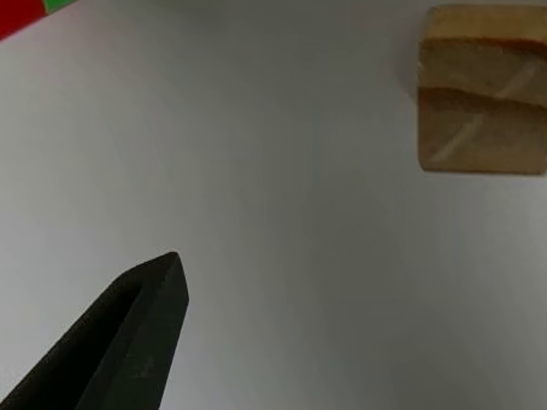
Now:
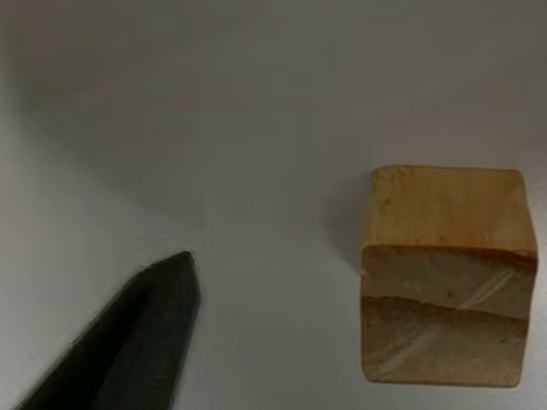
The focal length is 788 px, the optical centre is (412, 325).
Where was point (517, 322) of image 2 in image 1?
[544, 111]
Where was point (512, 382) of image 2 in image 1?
[542, 170]
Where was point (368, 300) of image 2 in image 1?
[423, 90]
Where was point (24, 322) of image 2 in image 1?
[140, 161]
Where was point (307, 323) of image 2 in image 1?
[373, 163]
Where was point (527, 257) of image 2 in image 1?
out of view
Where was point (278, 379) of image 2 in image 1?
[347, 217]
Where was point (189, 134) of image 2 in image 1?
out of view
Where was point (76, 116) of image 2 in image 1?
out of view
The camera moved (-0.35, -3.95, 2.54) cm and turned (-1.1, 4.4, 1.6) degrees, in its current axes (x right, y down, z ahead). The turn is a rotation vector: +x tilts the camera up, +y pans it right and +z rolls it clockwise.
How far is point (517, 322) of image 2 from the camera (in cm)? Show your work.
Same point in image 1: (544, 111)
Lens distortion: small
Without the rotation = (544, 111) rotated by (1.1, -4.4, -1.6) degrees = (477, 94)
Shift in y = 94 - 322 = -228 px
Pixels from centre = 94 - 325 = -231 px
Depth = (focal length * move down - pixels from centre * move ahead) / shift = (788 * (-3.95) - (-231) * 2.54) / (-228) = (-3112.6 - (-586.74)) / (-228) = -2525.86 / (-228) = 11.1 cm
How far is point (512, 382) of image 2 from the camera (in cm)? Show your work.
Same point in image 1: (542, 170)
Lens distortion: small
Without the rotation = (542, 170) rotated by (1.1, -4.4, -1.6) degrees = (476, 153)
Shift in y = 153 - 382 = -229 px
Pixels from centre = 153 - 325 = -172 px
Depth = (focal length * move down - pixels from centre * move ahead) / shift = (788 * (-3.95) - (-172) * 2.54) / (-229) = (-3112.6 - (-436.88)) / (-229) = -2675.72 / (-229) = 11.7 cm
